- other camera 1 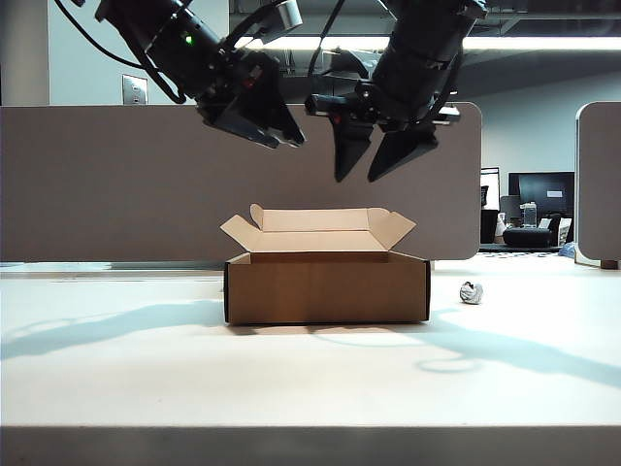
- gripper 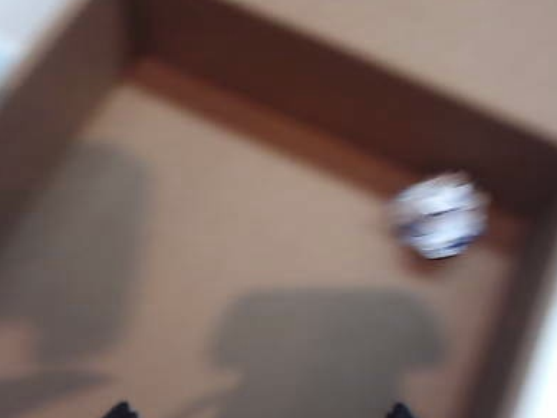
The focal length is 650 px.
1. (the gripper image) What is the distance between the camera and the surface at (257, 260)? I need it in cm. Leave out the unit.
27.1
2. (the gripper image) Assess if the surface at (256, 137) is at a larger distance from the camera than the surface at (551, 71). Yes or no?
yes
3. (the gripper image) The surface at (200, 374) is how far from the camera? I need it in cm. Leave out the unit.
25.5
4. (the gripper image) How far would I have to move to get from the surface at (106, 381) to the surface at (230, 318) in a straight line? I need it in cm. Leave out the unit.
5.0
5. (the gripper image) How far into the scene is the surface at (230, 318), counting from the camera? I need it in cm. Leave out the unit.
26.2
